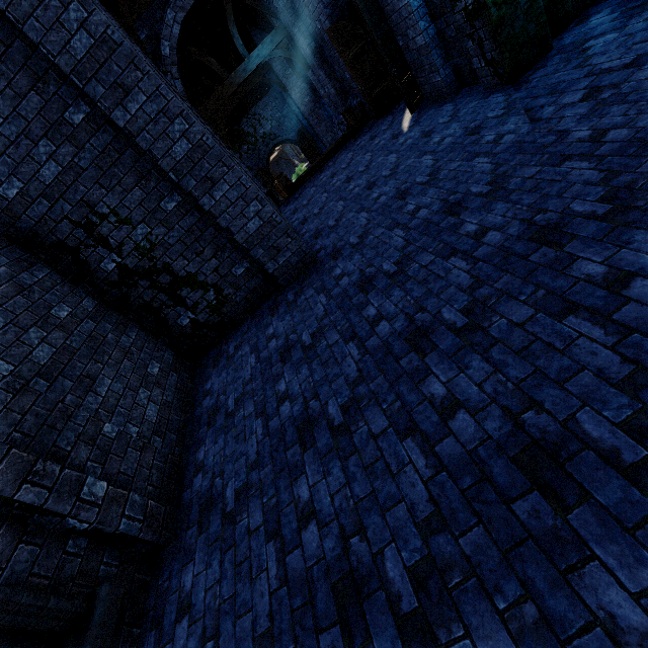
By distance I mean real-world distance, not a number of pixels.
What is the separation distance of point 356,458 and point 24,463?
3.12 m

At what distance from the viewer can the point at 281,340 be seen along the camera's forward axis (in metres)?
5.00

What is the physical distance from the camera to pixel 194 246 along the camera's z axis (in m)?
5.74

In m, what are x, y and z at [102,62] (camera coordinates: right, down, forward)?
(-2.85, -3.37, 4.17)

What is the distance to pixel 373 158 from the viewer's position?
796 cm

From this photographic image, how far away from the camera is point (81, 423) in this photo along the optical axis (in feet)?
12.6

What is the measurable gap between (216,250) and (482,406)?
5.06 meters

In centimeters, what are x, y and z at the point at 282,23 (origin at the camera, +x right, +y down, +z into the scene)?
(-150, -1096, 1183)

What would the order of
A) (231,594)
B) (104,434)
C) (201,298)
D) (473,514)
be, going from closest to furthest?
(473,514), (231,594), (104,434), (201,298)

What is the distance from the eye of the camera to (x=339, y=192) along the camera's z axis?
7926mm

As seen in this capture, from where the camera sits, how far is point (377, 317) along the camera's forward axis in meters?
3.85

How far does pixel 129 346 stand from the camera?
543 centimetres

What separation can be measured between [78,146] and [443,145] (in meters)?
5.83

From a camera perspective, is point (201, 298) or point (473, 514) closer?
point (473, 514)

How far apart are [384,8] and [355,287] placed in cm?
653

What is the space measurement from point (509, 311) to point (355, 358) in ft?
5.18

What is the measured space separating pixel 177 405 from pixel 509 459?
4943mm

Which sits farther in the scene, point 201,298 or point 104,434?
point 201,298

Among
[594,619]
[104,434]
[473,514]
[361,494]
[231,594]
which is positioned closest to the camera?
[594,619]

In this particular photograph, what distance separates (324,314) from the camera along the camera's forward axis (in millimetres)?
4680

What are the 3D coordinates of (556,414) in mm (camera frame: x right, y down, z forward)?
(1465, 571, 2043)

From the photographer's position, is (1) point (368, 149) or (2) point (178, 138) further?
(1) point (368, 149)

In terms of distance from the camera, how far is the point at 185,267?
588cm
